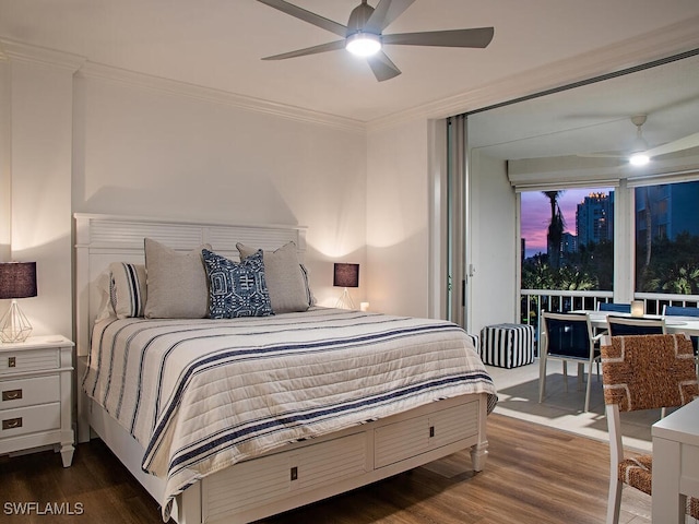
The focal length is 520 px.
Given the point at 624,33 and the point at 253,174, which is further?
the point at 253,174

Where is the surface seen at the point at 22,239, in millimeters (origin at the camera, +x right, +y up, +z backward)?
(-2096, 143, -3316)

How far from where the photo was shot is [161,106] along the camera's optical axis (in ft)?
13.0

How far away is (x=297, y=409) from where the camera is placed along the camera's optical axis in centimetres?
215

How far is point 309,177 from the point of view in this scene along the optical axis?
191 inches

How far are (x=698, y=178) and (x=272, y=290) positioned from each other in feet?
13.2

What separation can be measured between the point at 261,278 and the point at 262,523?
162 centimetres

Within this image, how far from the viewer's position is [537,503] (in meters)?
2.54

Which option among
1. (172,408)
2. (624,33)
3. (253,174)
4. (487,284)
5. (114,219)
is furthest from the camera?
(487,284)

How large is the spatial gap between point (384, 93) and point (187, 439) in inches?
129

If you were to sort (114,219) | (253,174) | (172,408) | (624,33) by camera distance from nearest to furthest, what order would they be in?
(172,408)
(624,33)
(114,219)
(253,174)

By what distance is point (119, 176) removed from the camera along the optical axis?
378cm

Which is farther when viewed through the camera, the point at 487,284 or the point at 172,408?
the point at 487,284

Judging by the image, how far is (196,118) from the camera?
4152 millimetres

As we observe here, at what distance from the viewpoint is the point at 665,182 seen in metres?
5.07

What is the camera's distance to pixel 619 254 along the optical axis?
5555 mm

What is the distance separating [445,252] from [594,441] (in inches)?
75.3

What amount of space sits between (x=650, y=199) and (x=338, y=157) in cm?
322

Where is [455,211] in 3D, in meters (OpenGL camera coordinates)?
(0.95, 0.45, -4.61)

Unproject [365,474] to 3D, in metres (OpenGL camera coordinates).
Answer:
(0.08, -1.01, -2.45)

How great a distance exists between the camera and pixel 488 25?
3000 mm

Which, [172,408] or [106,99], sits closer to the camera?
[172,408]

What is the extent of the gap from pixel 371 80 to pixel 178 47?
1.42 meters
